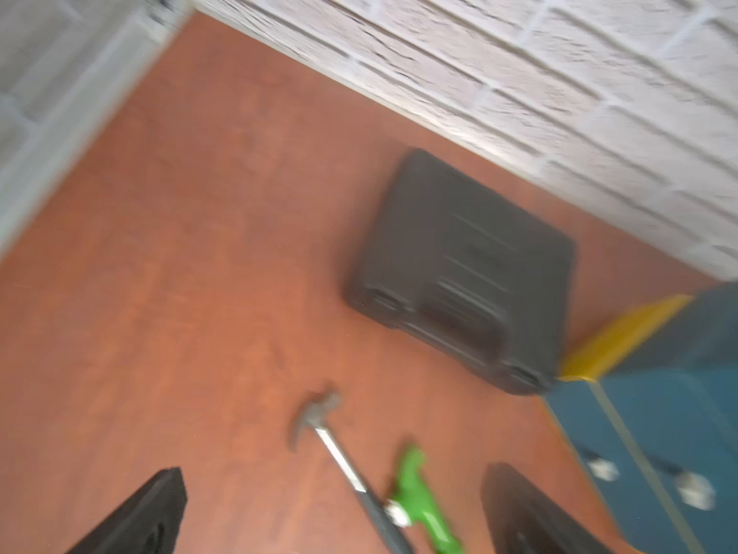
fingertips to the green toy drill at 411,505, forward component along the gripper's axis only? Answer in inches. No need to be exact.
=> 5
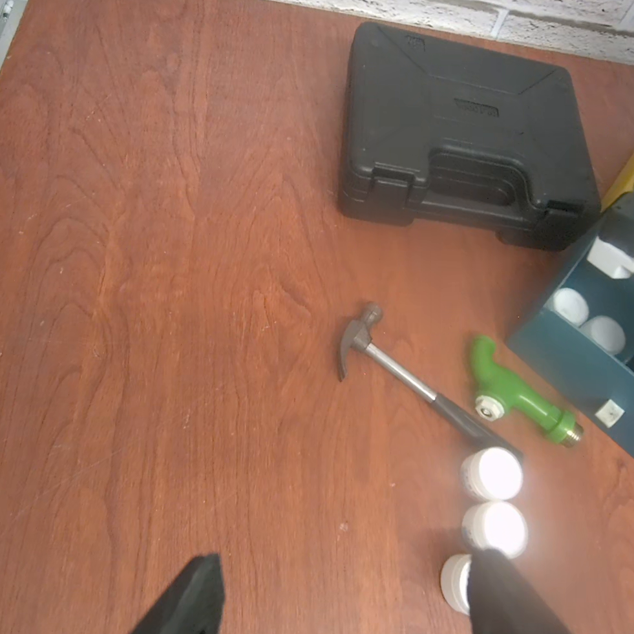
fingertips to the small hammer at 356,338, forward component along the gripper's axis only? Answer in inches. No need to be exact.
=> 10
